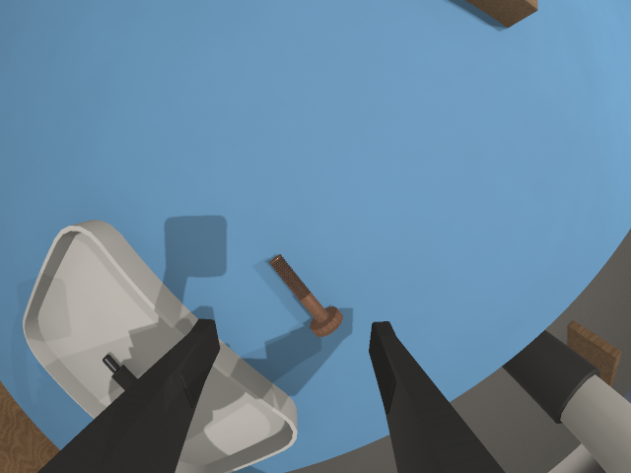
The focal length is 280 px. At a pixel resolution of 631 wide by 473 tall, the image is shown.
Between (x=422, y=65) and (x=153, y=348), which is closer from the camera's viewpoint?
(x=422, y=65)

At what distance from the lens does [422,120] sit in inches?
5.53

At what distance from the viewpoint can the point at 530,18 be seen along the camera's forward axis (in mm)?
124

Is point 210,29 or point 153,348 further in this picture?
point 153,348

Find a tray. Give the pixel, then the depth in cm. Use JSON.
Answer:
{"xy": [125, 329], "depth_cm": 15.4}

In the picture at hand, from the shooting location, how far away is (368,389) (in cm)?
17.7

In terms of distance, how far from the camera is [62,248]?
13.1 centimetres

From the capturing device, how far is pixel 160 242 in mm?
146

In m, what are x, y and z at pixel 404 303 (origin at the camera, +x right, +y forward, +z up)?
(0.055, 0.163, -0.041)

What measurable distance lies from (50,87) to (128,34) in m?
0.08

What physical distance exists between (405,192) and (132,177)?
0.522 feet

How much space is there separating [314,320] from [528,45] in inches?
9.95

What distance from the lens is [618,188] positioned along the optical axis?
15.9 centimetres

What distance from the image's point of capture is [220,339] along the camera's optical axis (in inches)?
6.34

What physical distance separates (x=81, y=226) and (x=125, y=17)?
140 mm

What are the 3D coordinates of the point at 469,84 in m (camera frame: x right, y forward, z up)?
(0.096, 0.136, 0.095)

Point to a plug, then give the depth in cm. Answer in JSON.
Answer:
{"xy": [119, 372], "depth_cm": 14.8}

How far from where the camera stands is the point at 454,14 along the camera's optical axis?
0.12 m

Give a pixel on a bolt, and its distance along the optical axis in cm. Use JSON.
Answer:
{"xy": [309, 301], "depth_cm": 14.4}

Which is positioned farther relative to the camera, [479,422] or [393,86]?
[479,422]
